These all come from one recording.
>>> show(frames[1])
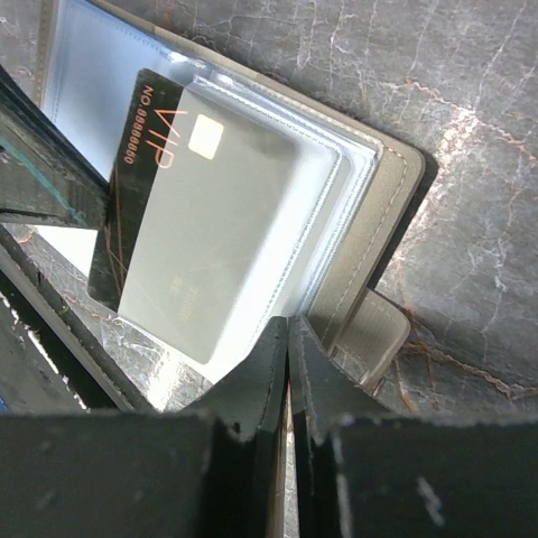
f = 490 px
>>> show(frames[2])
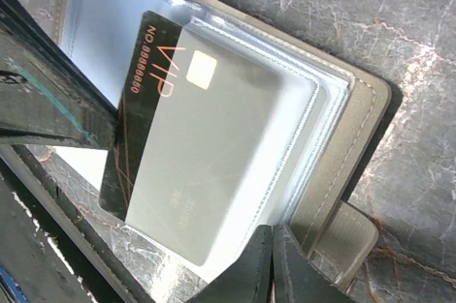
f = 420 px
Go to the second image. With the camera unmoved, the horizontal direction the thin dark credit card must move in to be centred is right.
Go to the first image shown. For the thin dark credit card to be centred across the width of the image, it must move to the right.
